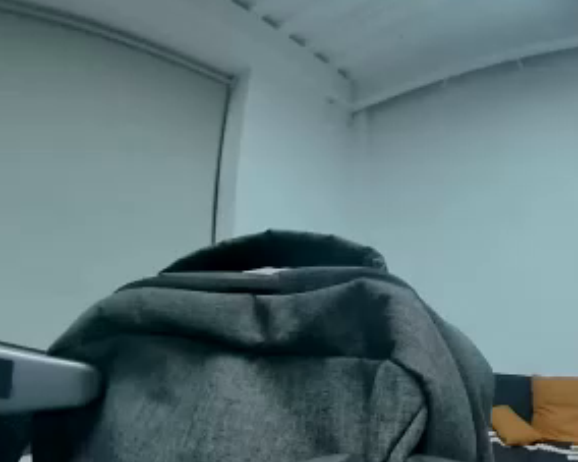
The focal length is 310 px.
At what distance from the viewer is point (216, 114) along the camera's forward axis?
7.937 feet

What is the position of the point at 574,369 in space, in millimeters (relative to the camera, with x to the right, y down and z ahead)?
(1742, 802, 1228)

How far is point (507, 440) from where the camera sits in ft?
3.579

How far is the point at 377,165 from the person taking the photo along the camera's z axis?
280.0cm

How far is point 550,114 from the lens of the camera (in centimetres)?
170.1

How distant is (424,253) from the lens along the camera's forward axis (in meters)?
2.294

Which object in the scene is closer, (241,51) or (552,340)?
(552,340)

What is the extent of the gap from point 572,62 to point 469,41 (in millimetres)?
817

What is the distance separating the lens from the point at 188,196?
2.214 meters

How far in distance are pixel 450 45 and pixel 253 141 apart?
5.703ft

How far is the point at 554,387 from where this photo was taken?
1189 mm

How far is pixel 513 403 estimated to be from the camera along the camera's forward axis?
1.384m

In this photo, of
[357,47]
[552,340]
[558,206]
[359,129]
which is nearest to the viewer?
[552,340]

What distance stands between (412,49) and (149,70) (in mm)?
1976

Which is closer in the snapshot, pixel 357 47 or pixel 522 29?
pixel 522 29

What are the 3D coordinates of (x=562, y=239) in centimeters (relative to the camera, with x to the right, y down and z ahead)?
(174.2, -3.4, 150.4)

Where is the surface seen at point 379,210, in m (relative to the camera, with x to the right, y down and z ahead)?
(0.791, -0.199, 2.693)

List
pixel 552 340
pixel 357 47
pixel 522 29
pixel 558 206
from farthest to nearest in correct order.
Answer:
1. pixel 357 47
2. pixel 522 29
3. pixel 558 206
4. pixel 552 340

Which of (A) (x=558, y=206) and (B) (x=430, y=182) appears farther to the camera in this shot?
(B) (x=430, y=182)

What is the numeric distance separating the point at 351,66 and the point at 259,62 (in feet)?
2.794

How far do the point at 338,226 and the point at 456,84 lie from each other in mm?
1622

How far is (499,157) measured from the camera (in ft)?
6.410

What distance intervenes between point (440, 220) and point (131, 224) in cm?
216.5
